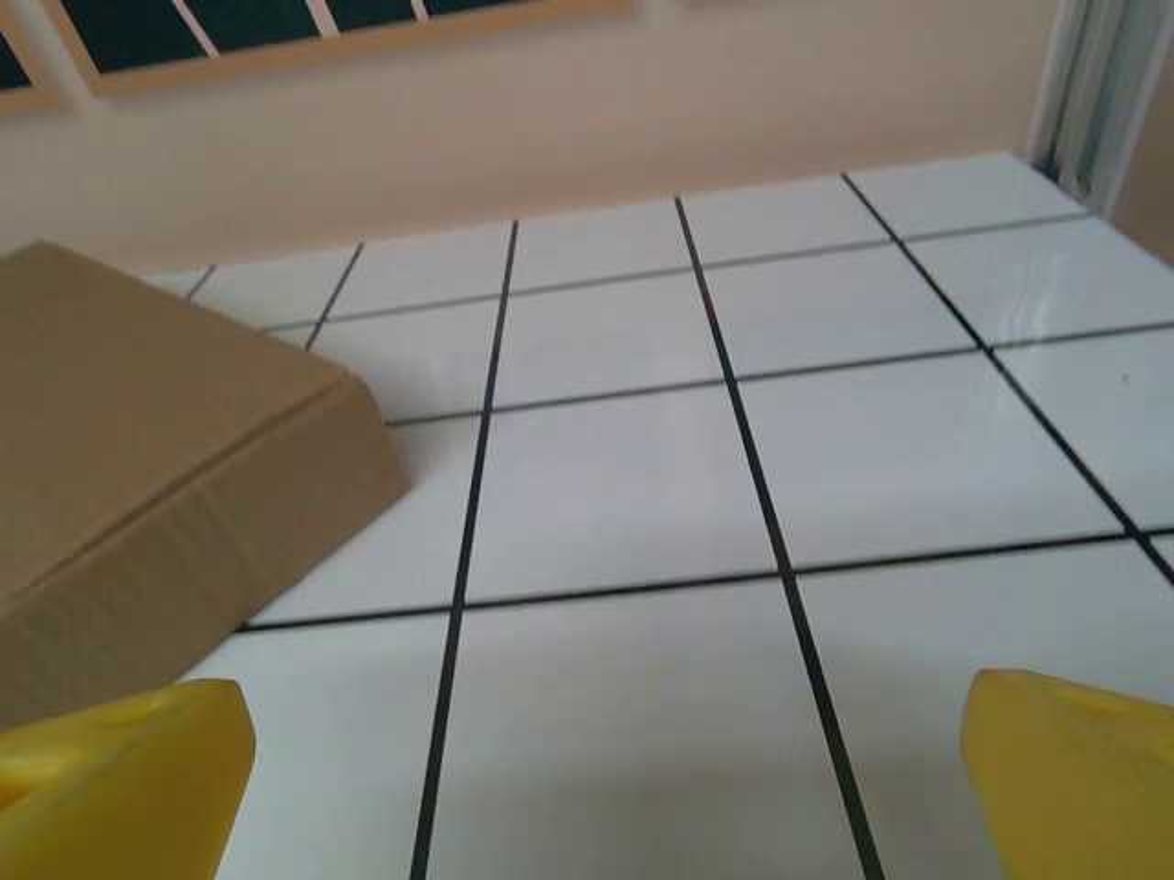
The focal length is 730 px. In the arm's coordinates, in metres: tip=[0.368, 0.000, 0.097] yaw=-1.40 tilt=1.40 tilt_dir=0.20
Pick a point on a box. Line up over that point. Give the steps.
Box: at (189, 459)
Spot straight below the gripper: below the image
Error right in the image ≈ -0.123 m
Error up in the image ≈ 0.111 m
Image right, in the arm's axes = (cos(yaw), sin(yaw)) = (cos(-1.40), sin(-1.40)) = (0.170, -0.985)
Image up, in the arm's axes = (-sin(yaw), cos(yaw)) = (0.985, 0.170)
Move = error right × image right + error up × image up = -0.123 × (0.170, -0.985) + 0.111 × (0.985, 0.170) = (0.088, 0.140) m
Target = tip + move = (0.368, 0.000) + (0.088, 0.140) = (0.456, 0.140) m
Distance to move = √(0.088² + 0.140²) = 0.165 m
Lined up to begin with (within 0.02 m)? 0.165 ≥ 0.02, so no
